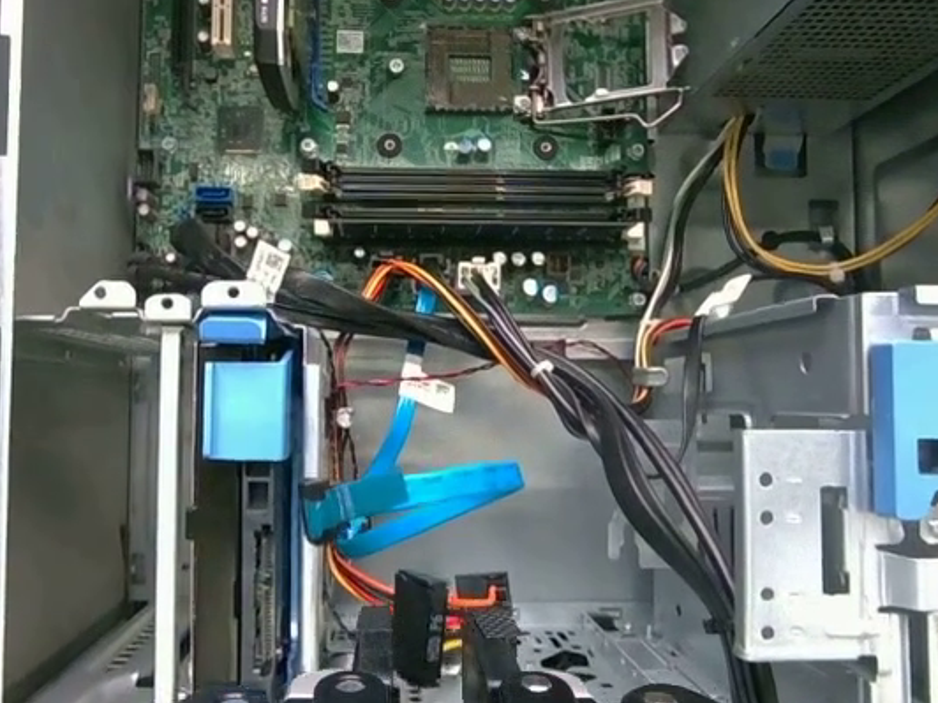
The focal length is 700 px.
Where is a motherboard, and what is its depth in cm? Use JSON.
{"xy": [351, 97], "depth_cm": 33.5}
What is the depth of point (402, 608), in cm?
16.9
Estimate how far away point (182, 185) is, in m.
0.33
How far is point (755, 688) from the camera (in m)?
0.20
